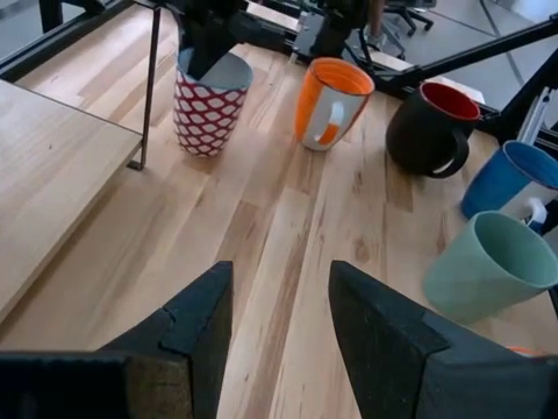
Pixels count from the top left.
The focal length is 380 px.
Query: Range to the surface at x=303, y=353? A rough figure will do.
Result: Close to 34 cm.
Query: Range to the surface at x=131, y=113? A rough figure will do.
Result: Close to 48 cm.
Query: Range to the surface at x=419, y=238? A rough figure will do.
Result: Close to 49 cm.
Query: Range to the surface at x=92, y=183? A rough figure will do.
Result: Close to 33 cm.
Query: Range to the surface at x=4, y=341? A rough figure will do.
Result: Close to 27 cm.
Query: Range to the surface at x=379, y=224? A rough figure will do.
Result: Close to 48 cm.
